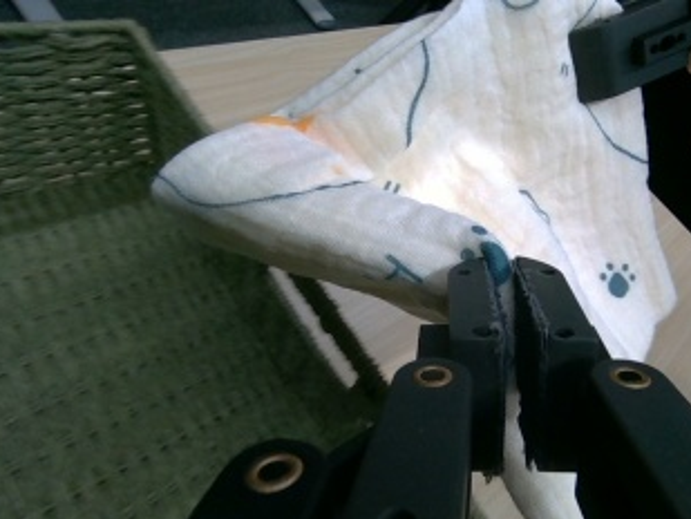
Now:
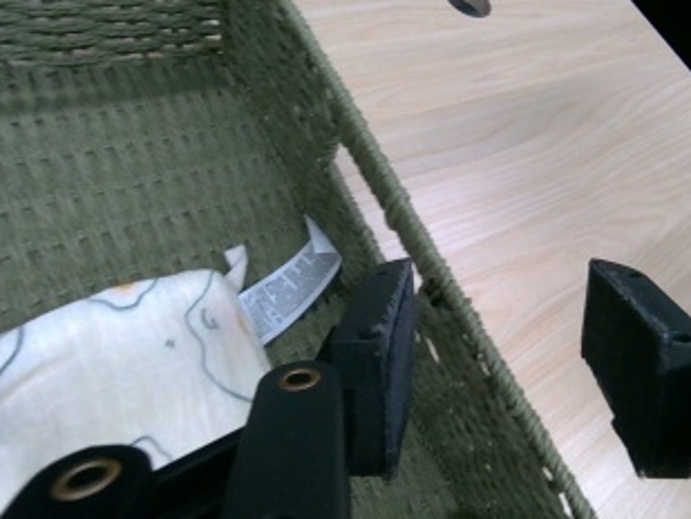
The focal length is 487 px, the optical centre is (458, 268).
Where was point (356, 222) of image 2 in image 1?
[293, 322]
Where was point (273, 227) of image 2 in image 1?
[216, 326]
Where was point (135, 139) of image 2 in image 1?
[72, 259]
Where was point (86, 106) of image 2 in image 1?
[20, 232]
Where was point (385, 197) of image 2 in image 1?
[318, 307]
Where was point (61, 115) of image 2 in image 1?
out of view
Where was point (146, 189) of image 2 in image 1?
[88, 305]
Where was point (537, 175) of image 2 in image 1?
hidden
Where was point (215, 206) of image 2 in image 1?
[158, 314]
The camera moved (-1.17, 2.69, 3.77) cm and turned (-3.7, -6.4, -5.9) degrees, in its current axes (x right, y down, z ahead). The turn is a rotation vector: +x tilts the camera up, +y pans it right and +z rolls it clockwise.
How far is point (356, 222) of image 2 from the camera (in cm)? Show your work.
Match in image 1: (293, 322)
Lens distortion: small
Without the rotation = (293, 322) rotated by (3.7, 6.4, 5.9) degrees = (349, 275)
Disparity in y = 275 - 222 = 53 px
Pixels from centre = 275 - 268 = 7 px
Depth = (focal length * move down - pixels from centre * move ahead) / disparity = (487 * 2.69 - 7 * 3.77) / 53 = (1310.03 - 26.39) / 53 = 1283.64 / 53 = 24.2 cm
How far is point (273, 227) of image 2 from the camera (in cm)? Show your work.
Match in image 1: (216, 326)
Lens distortion: small
Without the rotation = (216, 326) rotated by (3.7, 6.4, 5.9) degrees = (278, 271)
Disparity in y = 271 - 227 = 44 px
Pixels from centre = 271 - 268 = 3 px
Depth = (focal length * move down - pixels from centre * move ahead) / disparity = (487 * 2.69 - 3 * 3.77) / 44 = (1310.03 - 11.31) / 44 = 1298.72 / 44 = 29.5 cm
